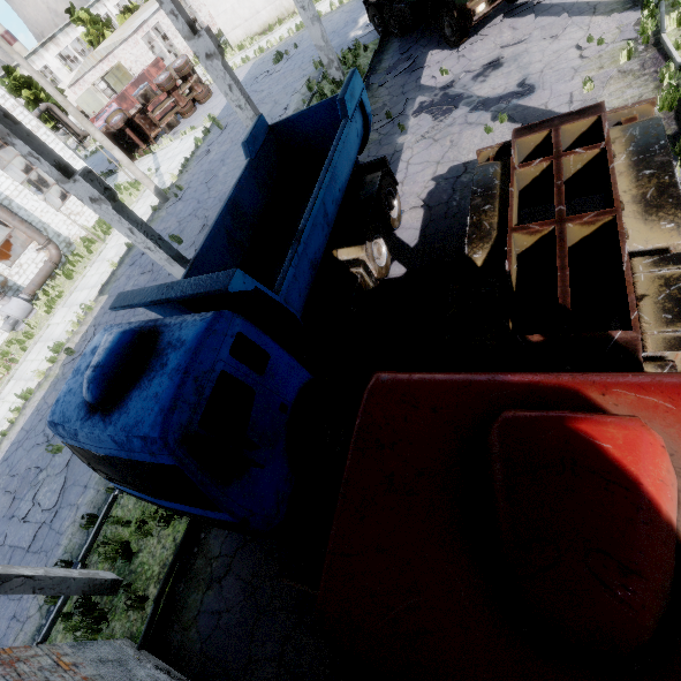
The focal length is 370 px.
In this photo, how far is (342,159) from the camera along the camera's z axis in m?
7.29

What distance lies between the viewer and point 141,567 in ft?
25.5

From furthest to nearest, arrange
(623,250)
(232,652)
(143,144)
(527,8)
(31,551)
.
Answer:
(143,144)
(527,8)
(31,551)
(232,652)
(623,250)

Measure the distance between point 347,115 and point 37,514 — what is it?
13108mm

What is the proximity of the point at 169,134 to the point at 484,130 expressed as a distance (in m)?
26.6

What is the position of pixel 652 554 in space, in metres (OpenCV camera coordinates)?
(1.25, 0.86, 1.45)

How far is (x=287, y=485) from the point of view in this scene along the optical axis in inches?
206

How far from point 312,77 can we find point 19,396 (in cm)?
1975

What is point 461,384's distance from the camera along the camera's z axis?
249 cm

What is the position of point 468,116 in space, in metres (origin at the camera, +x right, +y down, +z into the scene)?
(3.69, -6.44, 10.56)

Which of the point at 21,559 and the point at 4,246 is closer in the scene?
the point at 21,559

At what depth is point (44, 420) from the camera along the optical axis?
13394 millimetres

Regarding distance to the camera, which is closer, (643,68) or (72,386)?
(72,386)

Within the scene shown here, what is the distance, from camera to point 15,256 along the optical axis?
76.7ft

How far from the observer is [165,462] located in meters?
4.00

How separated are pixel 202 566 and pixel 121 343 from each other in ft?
16.2

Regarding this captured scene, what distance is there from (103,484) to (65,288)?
15150mm

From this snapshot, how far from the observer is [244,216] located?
8.37 meters

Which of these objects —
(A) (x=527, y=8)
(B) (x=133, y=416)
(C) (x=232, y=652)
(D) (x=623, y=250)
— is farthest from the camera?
(A) (x=527, y=8)

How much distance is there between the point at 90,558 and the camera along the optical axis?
28.3ft

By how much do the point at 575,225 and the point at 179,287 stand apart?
5630mm

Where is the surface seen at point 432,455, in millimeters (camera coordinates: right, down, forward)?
(577, 718, 2288)

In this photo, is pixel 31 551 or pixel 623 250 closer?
pixel 623 250
